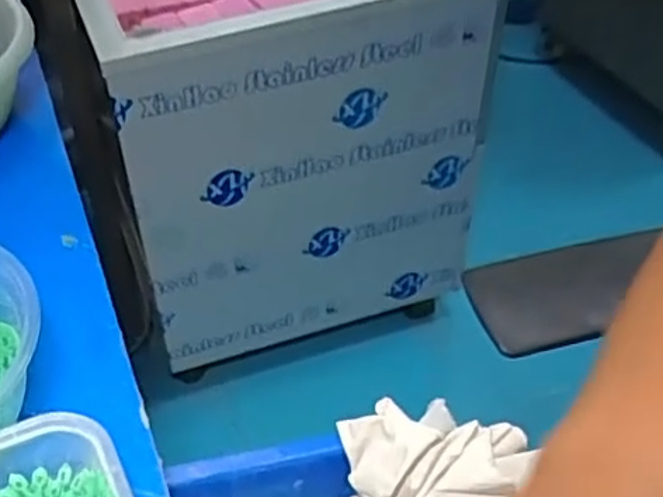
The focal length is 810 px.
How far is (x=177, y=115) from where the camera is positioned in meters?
0.98

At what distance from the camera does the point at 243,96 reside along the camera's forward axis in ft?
3.27

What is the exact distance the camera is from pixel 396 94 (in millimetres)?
1089

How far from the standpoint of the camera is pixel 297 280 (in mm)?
1230

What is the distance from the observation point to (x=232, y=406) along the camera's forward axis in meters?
1.34

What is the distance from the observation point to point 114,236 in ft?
4.16

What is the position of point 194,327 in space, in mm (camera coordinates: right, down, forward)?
(-210, 122, 1216)

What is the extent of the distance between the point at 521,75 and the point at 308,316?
1.02m

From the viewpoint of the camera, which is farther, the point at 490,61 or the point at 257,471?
the point at 490,61

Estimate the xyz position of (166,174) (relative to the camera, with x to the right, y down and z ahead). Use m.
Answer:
(-0.210, -0.091, 1.026)

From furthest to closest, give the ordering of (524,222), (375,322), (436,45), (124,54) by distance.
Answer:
1. (524,222)
2. (375,322)
3. (436,45)
4. (124,54)

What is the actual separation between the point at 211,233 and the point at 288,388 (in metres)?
0.38

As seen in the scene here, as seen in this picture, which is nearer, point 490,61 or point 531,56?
point 490,61

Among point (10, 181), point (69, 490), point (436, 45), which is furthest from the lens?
point (436, 45)

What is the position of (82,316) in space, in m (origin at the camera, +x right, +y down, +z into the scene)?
(-0.129, 0.035, 0.406)

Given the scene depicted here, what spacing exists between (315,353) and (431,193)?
33.5 cm

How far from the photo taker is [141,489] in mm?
331

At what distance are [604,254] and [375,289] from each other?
0.81 meters

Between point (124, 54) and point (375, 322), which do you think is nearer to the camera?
point (124, 54)

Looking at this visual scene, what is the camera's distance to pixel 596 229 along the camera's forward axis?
1573mm

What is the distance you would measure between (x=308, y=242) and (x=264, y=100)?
0.831 ft

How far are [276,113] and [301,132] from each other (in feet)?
0.17

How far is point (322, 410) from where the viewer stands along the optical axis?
140.9 centimetres
